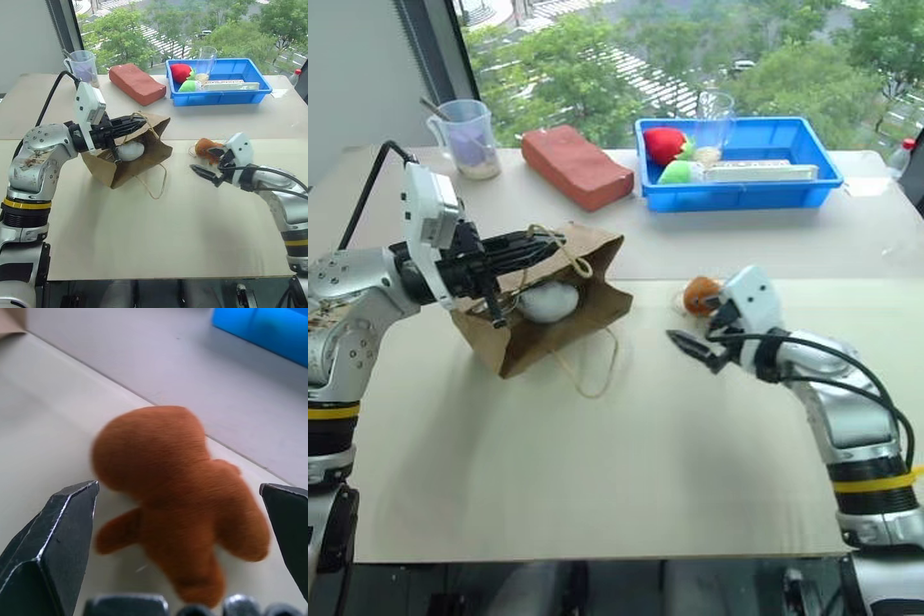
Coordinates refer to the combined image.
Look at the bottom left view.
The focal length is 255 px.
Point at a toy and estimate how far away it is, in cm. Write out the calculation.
Location: (176, 494)
Edges: (98, 435), (214, 552)
Size in the image = sqrt((214 - 98)^2 + (552 - 435)^2) = 165 px
Real size ≈ 8.1 cm
Depth = focal length * real size / size in the image = 255 * 8.1 / 165 = 12.5 cm
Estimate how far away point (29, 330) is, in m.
0.229
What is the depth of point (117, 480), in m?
0.124
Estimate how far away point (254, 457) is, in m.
0.182
